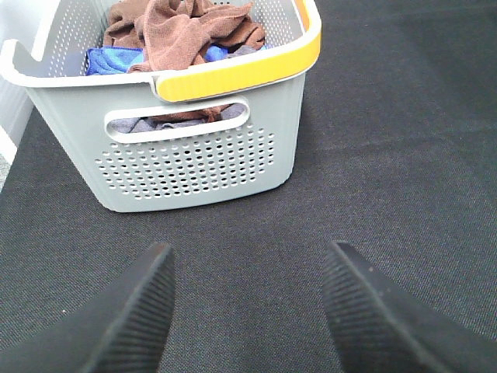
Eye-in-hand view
As the gripper's camera sees it, which way, up or down, to aim at the rust-brown microfibre towel at (195, 40)? -> up
Is the robot's tool lined up with the grey perforated plastic basket at (195, 172), allowing 3.6 cm of error? -> no
Which way should the end effector shift to line up with the rust-brown microfibre towel at (195, 40), left or right? -> left
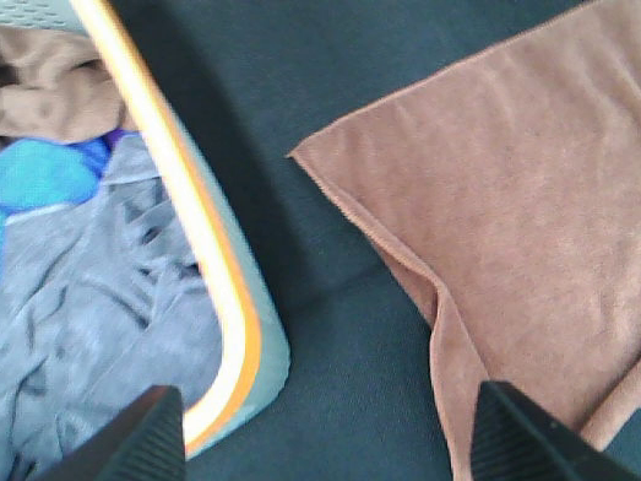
As the gripper's camera sees it, which way, up or down, to aim at the dull brown bunched cloth at (28, 79)? -> up
Which way should the end effector shift to line up with the blue cloth at (5, 209), left or right? -> left
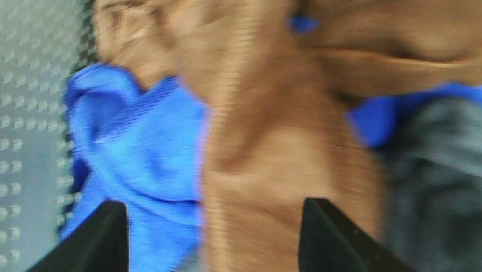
Which way should the end effector shift to line up with the blue cloth at (133, 152), left or right? -> left
